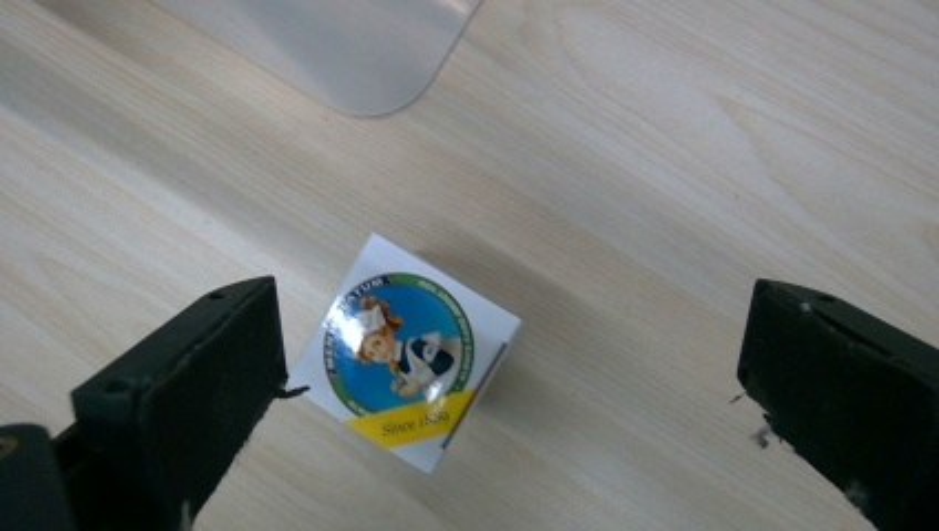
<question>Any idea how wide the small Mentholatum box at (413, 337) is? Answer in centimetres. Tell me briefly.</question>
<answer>Looks like 4.3 centimetres.</answer>
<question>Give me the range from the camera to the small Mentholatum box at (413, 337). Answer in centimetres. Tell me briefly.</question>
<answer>Estimated at 11.9 centimetres.</answer>
